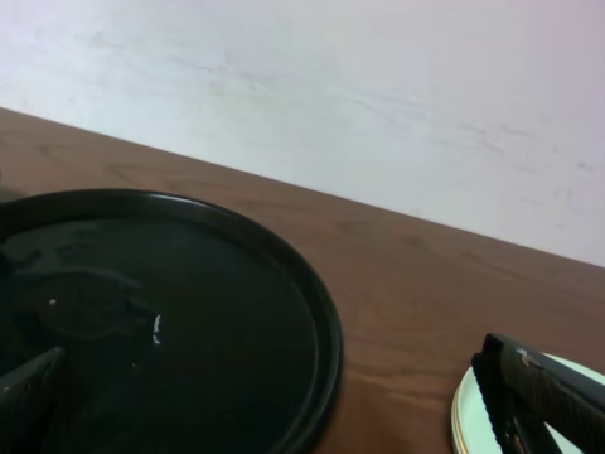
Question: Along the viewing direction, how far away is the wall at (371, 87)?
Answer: The distance between the lens and the wall at (371, 87) is 55.7 centimeters.

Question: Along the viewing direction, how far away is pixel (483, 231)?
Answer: The distance between the lens and pixel (483, 231) is 62.1 centimeters.

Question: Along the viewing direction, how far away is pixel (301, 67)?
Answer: The distance between the lens and pixel (301, 67) is 55.7 centimeters.

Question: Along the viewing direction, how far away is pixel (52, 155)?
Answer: The distance between the lens and pixel (52, 155) is 53.2 centimeters.

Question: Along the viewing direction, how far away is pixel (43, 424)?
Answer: The distance between the lens and pixel (43, 424) is 8.0 centimeters.

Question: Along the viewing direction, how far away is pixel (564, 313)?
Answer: The distance between the lens and pixel (564, 313) is 48.5 centimeters.

